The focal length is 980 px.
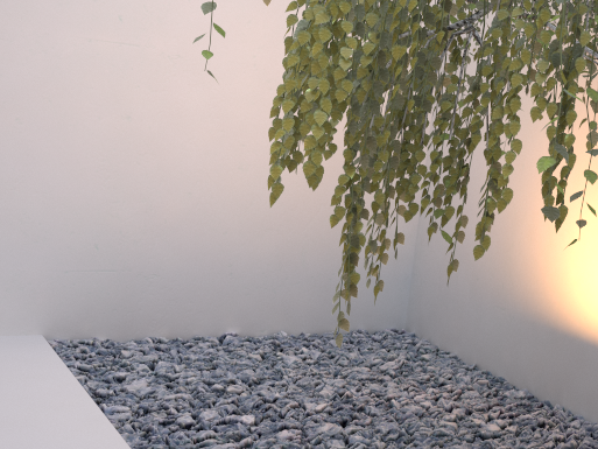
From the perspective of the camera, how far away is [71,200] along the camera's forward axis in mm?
4292

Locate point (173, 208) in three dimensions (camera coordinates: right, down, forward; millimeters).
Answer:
(-470, -65, 4416)

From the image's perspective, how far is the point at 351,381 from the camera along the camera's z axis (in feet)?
12.7

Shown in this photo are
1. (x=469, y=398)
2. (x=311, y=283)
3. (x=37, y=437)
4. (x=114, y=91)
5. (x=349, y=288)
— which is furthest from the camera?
(x=311, y=283)

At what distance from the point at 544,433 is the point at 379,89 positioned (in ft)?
6.94

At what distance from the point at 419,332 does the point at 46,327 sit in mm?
1474

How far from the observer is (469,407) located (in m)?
3.61

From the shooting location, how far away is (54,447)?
3056 millimetres

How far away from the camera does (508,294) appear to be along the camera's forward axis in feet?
13.2

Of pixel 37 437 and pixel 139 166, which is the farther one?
pixel 139 166

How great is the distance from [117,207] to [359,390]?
1226mm

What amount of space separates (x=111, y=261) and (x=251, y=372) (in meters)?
0.78

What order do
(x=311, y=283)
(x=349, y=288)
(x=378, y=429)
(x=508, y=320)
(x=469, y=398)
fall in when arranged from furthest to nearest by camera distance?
(x=311, y=283), (x=508, y=320), (x=469, y=398), (x=378, y=429), (x=349, y=288)

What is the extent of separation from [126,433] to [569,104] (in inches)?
82.0

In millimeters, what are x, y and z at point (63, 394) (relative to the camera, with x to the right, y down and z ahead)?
(-672, 530, 3548)

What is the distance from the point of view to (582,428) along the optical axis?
133 inches

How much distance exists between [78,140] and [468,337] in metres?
1.68

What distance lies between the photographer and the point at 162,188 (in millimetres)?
4391

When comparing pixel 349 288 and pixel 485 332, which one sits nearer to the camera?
pixel 349 288

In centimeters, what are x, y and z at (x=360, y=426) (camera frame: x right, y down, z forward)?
(20, 66, 337)

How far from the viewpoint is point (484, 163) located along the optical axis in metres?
4.26

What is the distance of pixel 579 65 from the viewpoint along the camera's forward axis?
148 cm

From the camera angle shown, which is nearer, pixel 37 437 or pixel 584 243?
pixel 37 437
